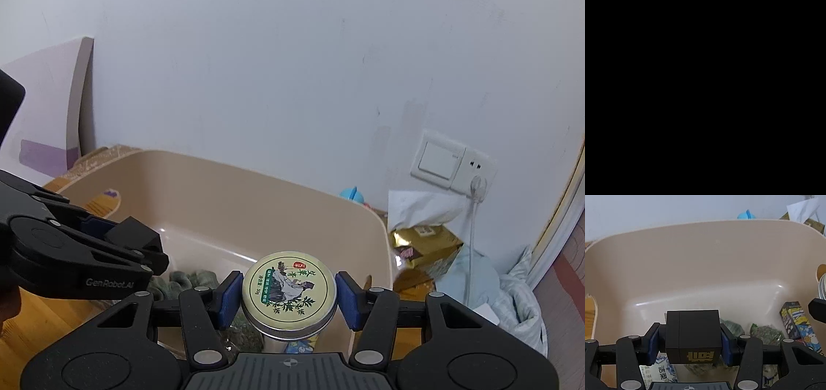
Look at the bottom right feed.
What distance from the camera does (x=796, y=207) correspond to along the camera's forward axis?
11.99 inches

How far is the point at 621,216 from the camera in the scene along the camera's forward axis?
1.316 ft

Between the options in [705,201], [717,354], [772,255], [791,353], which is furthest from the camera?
[705,201]

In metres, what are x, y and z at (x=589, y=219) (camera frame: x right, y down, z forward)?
(-0.267, -0.169, 0.378)

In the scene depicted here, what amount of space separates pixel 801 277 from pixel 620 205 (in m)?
0.39

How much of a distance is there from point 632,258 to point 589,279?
0.206 ft

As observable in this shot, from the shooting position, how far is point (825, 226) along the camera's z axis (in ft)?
1.93

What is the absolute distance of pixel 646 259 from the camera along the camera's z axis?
0.782ft

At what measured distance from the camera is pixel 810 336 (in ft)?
0.70

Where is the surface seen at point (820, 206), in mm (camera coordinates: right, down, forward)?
(385, -273, 523)

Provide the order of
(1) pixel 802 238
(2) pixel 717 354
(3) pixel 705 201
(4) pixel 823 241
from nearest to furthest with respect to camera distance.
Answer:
(2) pixel 717 354 < (4) pixel 823 241 < (1) pixel 802 238 < (3) pixel 705 201

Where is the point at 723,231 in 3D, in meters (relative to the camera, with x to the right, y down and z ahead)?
(0.024, -0.076, 0.239)

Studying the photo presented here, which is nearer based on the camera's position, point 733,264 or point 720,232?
point 720,232

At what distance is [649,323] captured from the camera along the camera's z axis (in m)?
0.26

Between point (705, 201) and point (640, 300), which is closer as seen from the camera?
point (640, 300)

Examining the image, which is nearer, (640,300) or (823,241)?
(823,241)

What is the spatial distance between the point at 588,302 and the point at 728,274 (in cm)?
22.9

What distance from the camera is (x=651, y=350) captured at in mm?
105

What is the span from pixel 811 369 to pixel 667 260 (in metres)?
0.21

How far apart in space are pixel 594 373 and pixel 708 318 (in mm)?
85

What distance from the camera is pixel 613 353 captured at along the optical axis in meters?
0.09

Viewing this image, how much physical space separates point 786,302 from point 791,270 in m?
0.06

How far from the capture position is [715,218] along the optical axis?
472mm
